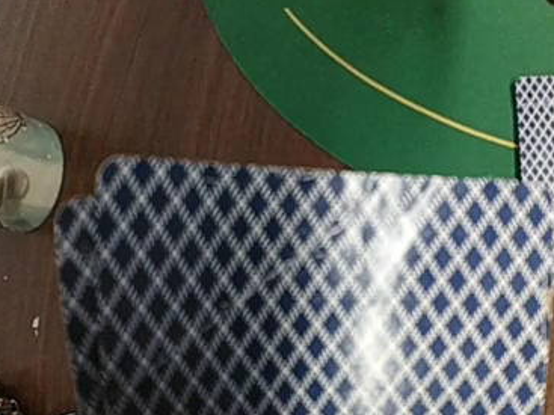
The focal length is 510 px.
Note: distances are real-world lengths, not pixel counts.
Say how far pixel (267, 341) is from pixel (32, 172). 266 millimetres
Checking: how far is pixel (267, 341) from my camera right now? 62 millimetres
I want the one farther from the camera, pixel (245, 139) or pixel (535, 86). Pixel (245, 139)
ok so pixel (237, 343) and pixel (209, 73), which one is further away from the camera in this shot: Pixel (209, 73)
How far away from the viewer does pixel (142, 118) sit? 279 millimetres
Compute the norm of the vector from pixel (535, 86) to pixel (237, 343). 174 millimetres
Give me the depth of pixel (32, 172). 281 millimetres
